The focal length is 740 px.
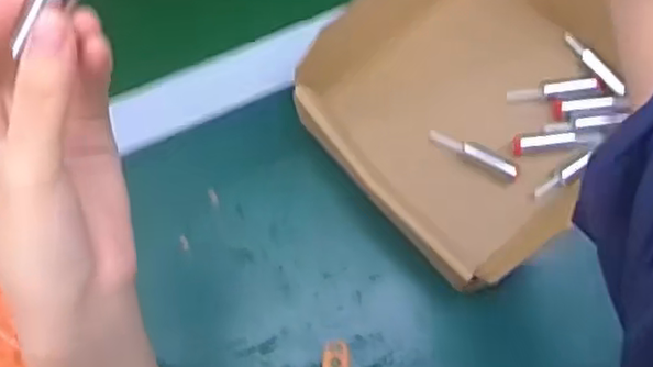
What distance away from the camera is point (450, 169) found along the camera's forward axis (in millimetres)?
540

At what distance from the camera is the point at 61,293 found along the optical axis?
0.881 ft

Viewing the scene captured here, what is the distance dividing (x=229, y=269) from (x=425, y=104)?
187 mm

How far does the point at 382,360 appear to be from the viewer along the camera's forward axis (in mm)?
498

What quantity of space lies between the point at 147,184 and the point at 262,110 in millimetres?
98

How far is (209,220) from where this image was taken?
0.522 metres

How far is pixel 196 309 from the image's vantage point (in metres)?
0.508

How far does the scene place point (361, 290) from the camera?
0.515 metres

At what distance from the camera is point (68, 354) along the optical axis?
11.19 inches

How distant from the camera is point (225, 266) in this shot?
517 millimetres

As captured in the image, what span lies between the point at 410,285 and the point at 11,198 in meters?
0.321

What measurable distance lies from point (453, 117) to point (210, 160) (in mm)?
181

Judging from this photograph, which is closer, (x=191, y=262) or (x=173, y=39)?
(x=191, y=262)

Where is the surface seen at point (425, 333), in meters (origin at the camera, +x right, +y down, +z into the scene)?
(0.068, 0.103, 0.504)

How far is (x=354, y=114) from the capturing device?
1.751ft

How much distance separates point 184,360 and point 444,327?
0.180 metres

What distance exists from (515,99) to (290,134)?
0.550 feet

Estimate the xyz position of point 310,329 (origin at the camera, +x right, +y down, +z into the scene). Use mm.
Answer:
(-11, 101, 507)

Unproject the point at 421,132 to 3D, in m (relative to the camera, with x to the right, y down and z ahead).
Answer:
(0.070, -0.038, 0.544)

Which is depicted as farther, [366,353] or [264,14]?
[264,14]

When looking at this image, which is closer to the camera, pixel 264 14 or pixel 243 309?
pixel 243 309
